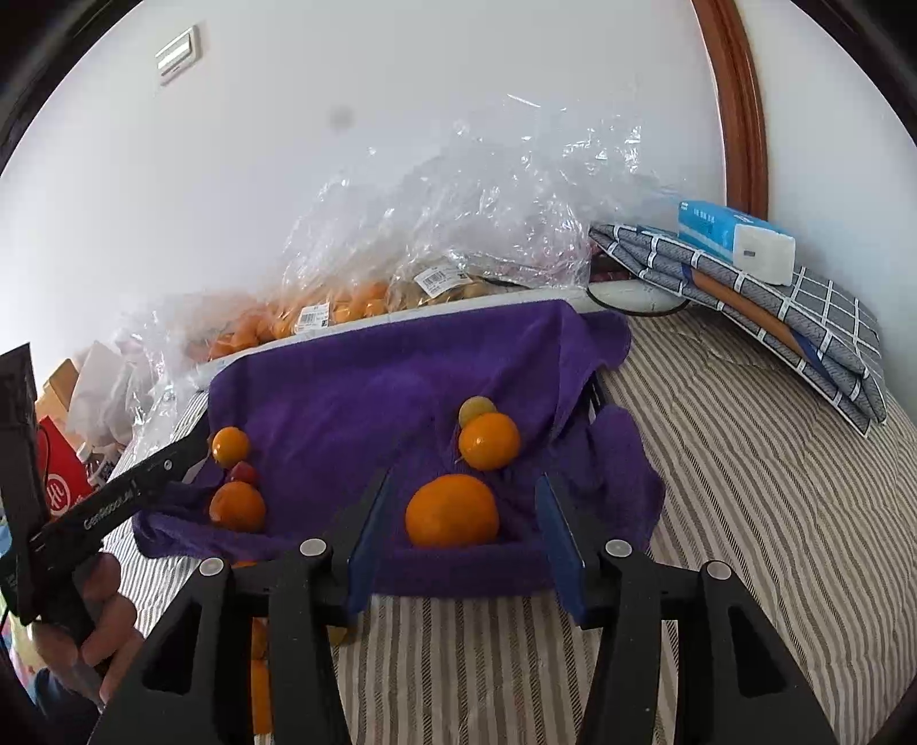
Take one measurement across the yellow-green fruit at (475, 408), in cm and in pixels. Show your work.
Physical span ≈ 2.2 cm
Edge pixels: (458, 417), (490, 401)
Span in the image = √((490 − 458)² + (417 − 401)²) = 36 px
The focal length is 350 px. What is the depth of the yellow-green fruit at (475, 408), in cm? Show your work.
Distance = focal length × physical span / span in the image = 350 × 2.2 / 36 = 21.4 cm
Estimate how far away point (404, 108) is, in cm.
32.5
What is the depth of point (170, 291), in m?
0.432
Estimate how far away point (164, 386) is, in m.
0.313
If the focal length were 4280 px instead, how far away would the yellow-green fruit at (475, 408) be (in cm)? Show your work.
Distance = focal length × physical span / span in the image = 4280 × 2.2 / 36 = 261.6 cm
